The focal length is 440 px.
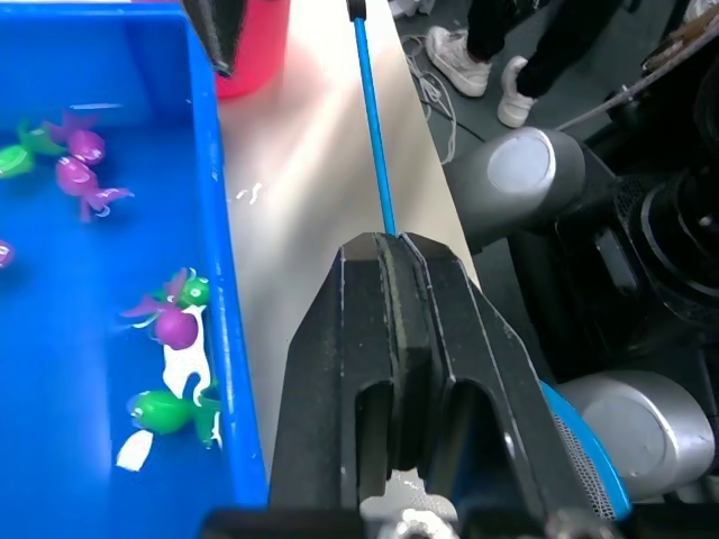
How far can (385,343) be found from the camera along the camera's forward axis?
0.199ft

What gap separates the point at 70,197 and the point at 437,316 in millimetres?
234

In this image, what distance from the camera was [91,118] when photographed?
223 mm

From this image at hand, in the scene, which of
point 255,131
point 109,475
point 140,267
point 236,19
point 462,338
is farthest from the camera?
point 255,131

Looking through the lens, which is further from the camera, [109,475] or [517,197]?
[517,197]

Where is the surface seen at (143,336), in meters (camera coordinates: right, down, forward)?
(-0.101, 0.032, 0.205)

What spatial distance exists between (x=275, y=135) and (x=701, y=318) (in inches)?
13.20

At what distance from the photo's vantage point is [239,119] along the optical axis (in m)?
0.29

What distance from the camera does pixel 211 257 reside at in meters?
0.15

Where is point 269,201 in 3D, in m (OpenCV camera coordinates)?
(-0.054, -0.040, 0.266)

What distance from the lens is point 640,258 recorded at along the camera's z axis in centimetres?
33.7

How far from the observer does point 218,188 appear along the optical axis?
0.17 metres

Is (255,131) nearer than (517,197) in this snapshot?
Yes

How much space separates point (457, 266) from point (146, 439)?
174mm

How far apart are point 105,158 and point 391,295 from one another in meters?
0.23

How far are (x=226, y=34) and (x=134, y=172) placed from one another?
6.16 inches

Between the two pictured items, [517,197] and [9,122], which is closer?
[9,122]

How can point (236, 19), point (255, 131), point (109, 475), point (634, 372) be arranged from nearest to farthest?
point (236, 19) < point (109, 475) < point (255, 131) < point (634, 372)

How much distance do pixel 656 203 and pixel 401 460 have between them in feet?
1.18

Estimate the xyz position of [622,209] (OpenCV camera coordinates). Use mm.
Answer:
(220, -49, 361)

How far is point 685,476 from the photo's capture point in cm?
31.1

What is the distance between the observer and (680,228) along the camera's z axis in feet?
1.03

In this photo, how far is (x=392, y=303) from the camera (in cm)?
6.6
